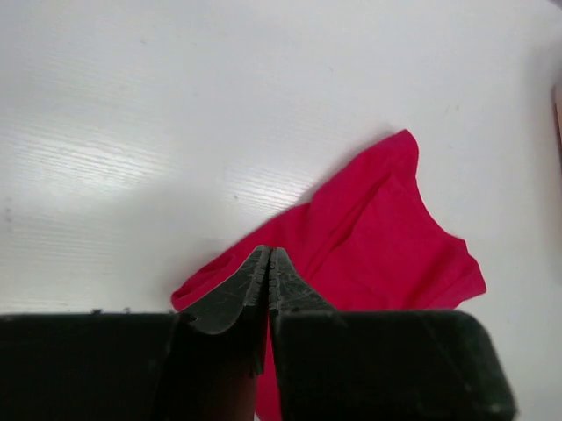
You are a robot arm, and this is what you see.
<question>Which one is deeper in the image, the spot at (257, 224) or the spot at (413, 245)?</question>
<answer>the spot at (413, 245)</answer>
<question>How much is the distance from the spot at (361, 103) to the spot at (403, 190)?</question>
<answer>107 mm</answer>
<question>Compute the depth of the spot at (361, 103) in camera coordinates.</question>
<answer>373 mm</answer>
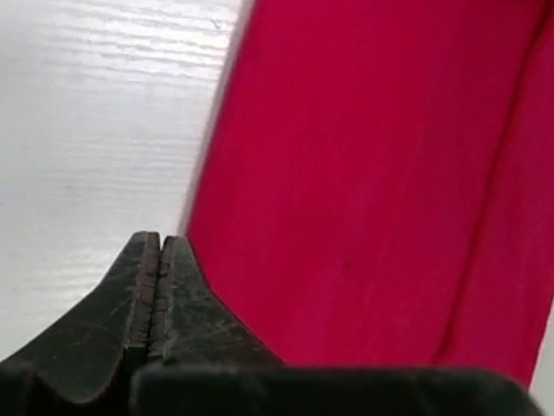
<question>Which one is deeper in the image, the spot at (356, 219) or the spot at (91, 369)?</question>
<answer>the spot at (356, 219)</answer>
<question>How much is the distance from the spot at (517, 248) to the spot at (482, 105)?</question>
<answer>89 mm</answer>
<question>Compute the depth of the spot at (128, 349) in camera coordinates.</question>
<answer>82 mm</answer>
